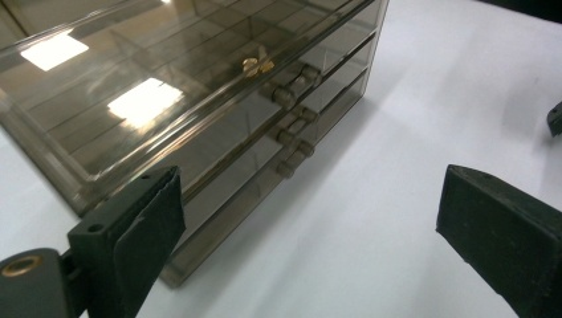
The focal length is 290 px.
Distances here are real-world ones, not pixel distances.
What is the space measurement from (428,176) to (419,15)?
0.263m

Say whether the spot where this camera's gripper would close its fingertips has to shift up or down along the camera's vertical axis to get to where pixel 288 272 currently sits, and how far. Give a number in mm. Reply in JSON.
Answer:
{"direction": "down", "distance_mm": 67}

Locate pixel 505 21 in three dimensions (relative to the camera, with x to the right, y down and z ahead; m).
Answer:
(0.294, -0.180, 0.373)

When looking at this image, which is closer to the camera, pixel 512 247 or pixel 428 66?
pixel 512 247

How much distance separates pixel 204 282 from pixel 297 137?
0.379ft

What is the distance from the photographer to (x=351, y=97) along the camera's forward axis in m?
0.265

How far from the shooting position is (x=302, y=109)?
195 millimetres

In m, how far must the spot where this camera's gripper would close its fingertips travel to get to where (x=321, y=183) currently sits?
0.116

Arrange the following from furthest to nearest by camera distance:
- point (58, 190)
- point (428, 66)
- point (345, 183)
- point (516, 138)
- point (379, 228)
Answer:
1. point (428, 66)
2. point (516, 138)
3. point (345, 183)
4. point (379, 228)
5. point (58, 190)

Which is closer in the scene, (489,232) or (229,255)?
(489,232)

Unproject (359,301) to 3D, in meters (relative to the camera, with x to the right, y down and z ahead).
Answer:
(0.049, 0.089, 0.178)

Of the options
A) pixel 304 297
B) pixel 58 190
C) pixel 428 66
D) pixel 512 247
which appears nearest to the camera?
pixel 512 247

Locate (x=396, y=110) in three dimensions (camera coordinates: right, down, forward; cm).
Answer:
(11.1, -4.7, 27.6)

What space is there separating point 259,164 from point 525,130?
0.828 ft

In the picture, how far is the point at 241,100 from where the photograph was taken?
0.143 m

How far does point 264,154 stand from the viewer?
0.604 feet

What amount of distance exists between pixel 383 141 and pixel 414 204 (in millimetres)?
63

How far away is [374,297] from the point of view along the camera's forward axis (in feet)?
0.588

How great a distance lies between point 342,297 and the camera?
179mm

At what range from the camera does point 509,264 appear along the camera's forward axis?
2.71 inches

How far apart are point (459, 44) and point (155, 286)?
15.70 inches

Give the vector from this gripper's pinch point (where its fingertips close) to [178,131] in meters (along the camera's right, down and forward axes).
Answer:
(-0.054, -0.019, 0.011)

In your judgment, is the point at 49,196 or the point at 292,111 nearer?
the point at 292,111

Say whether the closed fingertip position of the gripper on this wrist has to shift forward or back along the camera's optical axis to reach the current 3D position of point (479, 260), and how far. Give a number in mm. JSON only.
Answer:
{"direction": "back", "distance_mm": 35}

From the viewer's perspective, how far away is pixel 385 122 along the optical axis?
10.48 inches

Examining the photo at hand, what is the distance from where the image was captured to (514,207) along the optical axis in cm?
6.8

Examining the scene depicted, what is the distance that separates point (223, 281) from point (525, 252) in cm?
16.2
